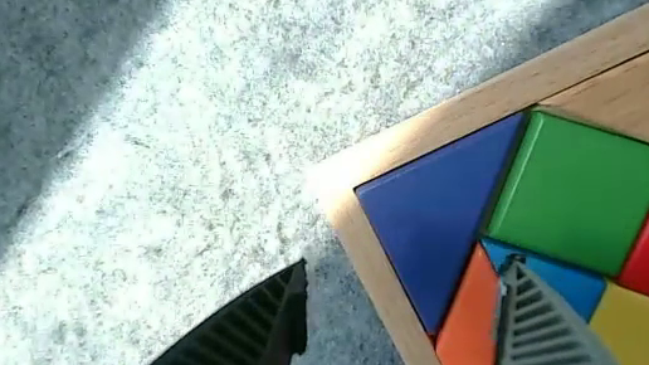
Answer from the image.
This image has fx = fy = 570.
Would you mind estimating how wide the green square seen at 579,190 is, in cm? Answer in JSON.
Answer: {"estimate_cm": 3.5}
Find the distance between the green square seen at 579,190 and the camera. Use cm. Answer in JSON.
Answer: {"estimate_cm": 14.5}
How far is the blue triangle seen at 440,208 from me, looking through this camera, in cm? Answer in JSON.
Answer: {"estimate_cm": 15.3}
